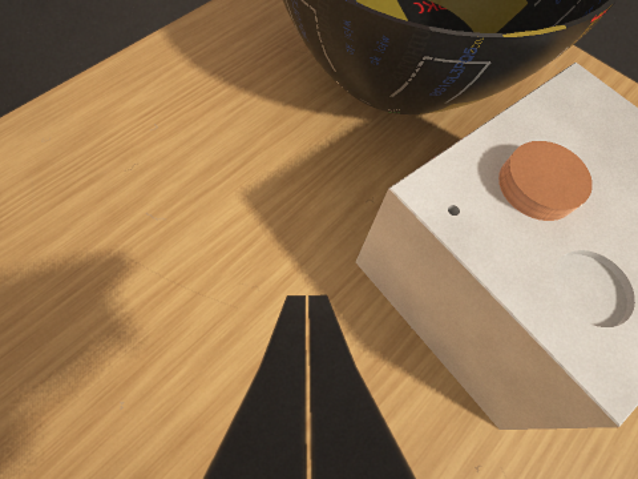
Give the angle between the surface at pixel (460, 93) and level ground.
67 degrees

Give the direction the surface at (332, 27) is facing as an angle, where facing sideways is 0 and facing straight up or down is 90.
11 degrees

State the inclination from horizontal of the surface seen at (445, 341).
90 degrees

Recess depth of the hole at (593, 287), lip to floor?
0.3 centimetres

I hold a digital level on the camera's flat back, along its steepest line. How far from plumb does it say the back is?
64 degrees

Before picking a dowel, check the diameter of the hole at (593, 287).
2.5 centimetres

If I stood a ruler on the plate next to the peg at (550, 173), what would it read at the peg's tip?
0.8 centimetres

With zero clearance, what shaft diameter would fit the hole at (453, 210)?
0.4 centimetres

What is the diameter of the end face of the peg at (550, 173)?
2.7 centimetres

